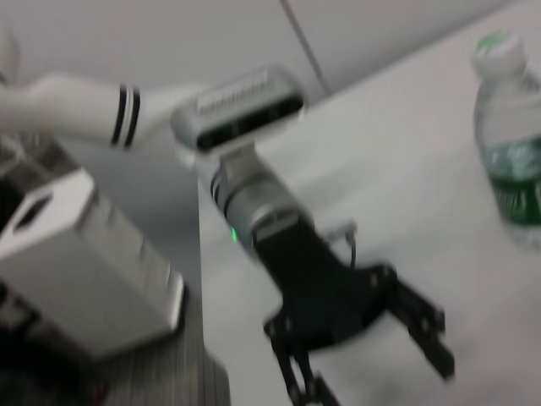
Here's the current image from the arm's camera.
Prompt: the depth at pixel (196, 380)?
Response: roughly 58.7 inches

Prompt: From where this photo was taken, how far away is pixel (342, 24)?
Response: roughly 30.5 inches

Prompt: Report the depth value at pixel (417, 55).
Response: roughly 30.3 inches

Prompt: How far does the camera sit from pixel (18, 248)?
Response: roughly 54.2 inches

Prompt: Please identify which of pixel (148, 313) and pixel (509, 349) is nearest the camera.
Response: pixel (509, 349)

Prompt: depth from camera for pixel (143, 191)
Response: roughly 33.9 inches

Prompt: Estimate the distance that separates pixel (18, 248) and pixel (509, 349).
Response: roughly 52.2 inches

